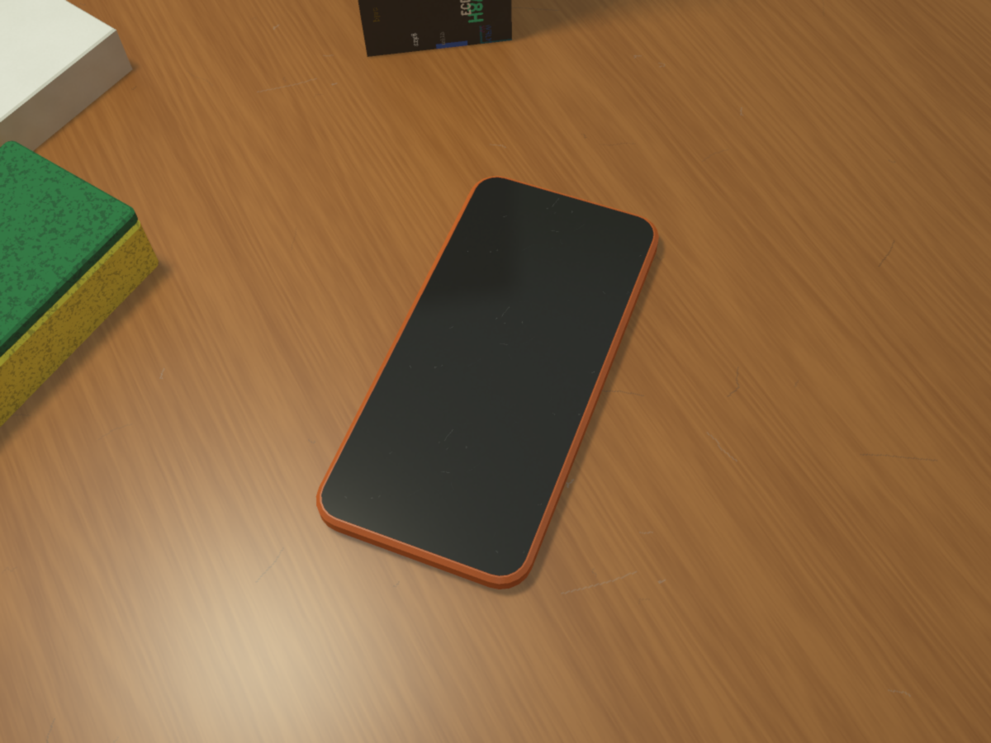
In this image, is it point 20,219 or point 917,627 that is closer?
point 917,627

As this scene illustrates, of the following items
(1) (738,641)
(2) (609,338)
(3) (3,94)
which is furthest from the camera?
(3) (3,94)

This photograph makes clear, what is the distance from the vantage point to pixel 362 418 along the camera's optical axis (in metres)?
0.376

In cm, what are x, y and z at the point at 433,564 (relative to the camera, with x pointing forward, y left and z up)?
(35.4, 1.9, -6.1)

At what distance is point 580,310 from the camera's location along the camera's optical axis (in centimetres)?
39.6

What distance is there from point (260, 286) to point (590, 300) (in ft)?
0.398

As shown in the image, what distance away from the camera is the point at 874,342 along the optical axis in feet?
1.299

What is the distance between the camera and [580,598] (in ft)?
1.153

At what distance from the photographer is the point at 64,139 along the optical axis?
454 millimetres

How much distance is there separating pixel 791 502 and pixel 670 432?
0.046 metres

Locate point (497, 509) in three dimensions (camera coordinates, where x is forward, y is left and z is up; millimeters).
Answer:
(358, -1, -44)

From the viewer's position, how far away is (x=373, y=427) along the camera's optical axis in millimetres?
375

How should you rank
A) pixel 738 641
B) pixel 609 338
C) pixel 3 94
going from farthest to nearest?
pixel 3 94
pixel 609 338
pixel 738 641

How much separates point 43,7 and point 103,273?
0.461 feet

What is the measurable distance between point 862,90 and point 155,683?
13.66 inches

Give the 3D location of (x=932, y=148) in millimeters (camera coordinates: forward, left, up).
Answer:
(440, -171, 87)

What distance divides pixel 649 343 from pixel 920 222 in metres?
0.117

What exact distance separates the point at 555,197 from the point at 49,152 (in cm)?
20.5

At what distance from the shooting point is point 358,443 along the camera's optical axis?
1.219ft

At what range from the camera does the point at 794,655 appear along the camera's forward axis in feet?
1.117

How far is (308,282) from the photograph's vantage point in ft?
1.362

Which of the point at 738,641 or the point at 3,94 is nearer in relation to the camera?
the point at 738,641

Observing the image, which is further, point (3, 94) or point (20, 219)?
point (3, 94)
